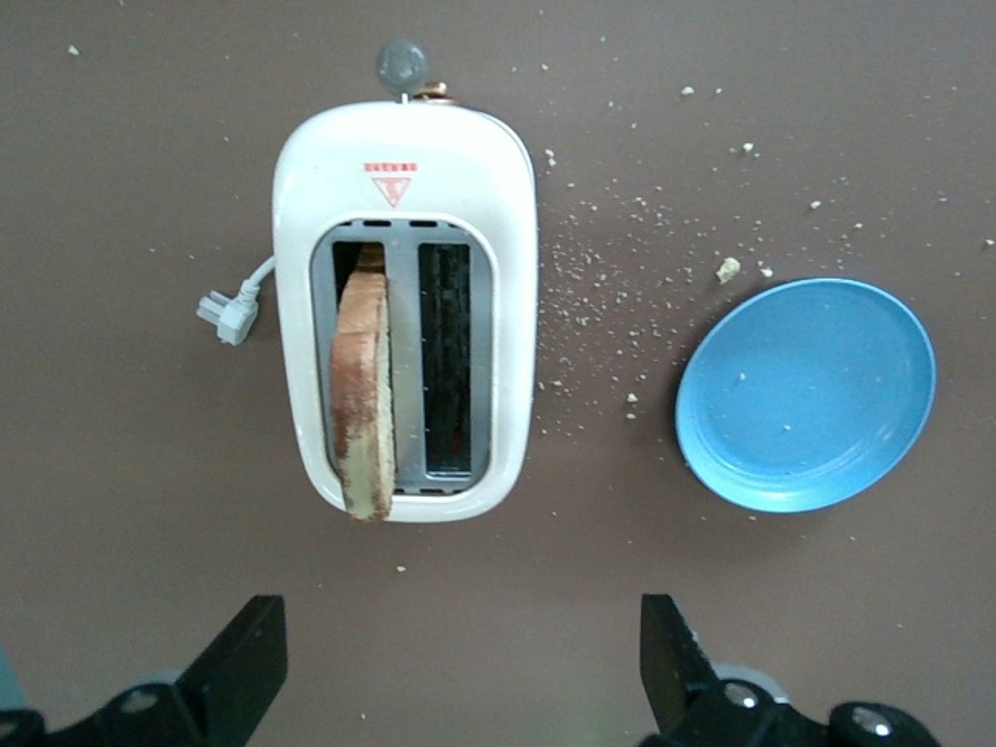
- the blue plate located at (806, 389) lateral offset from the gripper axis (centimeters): right by 25
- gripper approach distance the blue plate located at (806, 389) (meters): 0.32
